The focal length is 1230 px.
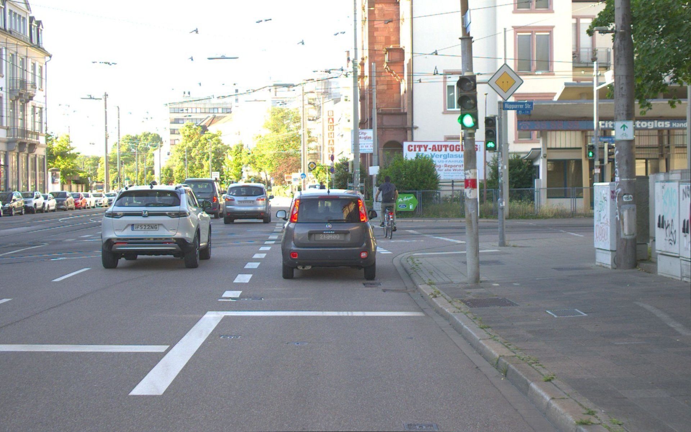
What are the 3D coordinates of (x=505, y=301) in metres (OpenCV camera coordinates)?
(2.13, 1.17, 16.18)

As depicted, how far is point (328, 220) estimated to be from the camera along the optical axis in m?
20.3

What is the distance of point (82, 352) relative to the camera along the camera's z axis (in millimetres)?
11772

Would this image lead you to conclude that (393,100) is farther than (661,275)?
Yes

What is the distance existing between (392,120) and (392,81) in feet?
19.0

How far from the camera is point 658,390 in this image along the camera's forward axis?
28.8 feet

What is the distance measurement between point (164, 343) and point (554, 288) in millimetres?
6739

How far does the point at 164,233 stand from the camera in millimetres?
21907

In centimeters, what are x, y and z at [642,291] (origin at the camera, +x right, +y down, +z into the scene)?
(396, 105, 1628)

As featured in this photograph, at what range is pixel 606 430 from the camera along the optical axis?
7395mm

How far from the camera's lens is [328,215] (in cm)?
2059

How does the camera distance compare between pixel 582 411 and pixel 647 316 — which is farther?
pixel 647 316

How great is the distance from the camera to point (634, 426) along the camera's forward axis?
24.5 feet

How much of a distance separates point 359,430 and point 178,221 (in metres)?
14.4

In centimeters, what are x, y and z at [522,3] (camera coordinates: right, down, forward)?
(1041, -1206, 7177)

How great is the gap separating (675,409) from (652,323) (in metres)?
4.96

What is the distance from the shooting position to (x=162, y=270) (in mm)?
22516

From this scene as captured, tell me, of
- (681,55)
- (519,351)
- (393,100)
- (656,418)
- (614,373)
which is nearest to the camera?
(656,418)

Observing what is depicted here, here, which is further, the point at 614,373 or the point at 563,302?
the point at 563,302

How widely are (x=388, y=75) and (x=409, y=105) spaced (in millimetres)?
2295

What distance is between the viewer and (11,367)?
10758 mm

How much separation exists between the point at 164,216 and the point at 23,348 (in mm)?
10031

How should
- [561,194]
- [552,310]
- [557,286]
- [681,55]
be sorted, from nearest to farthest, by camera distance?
[552,310]
[557,286]
[681,55]
[561,194]
